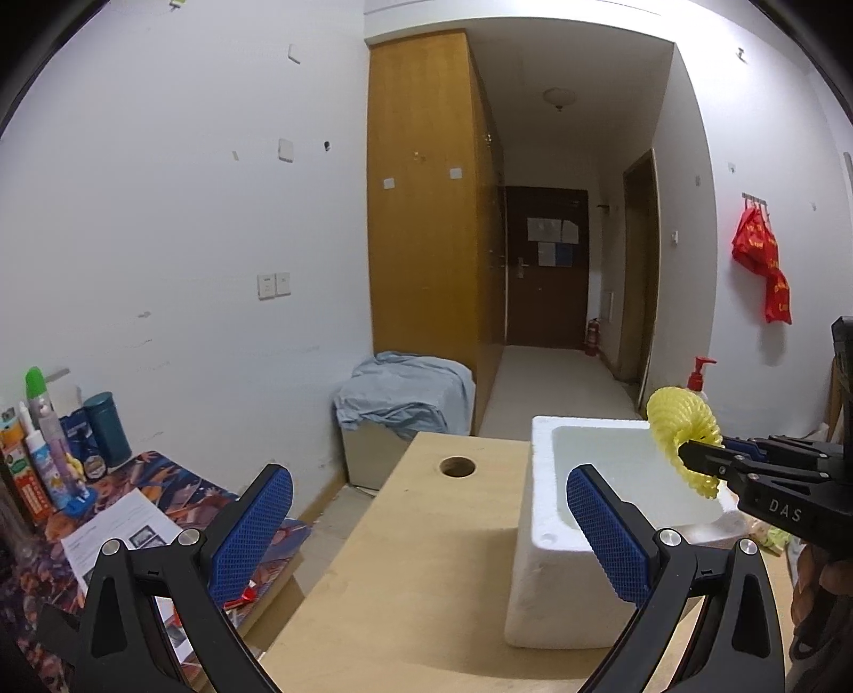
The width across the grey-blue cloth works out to 66.5 cm.
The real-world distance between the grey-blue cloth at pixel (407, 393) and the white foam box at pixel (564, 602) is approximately 127.5 cm.
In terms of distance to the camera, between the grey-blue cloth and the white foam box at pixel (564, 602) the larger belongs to the grey-blue cloth.
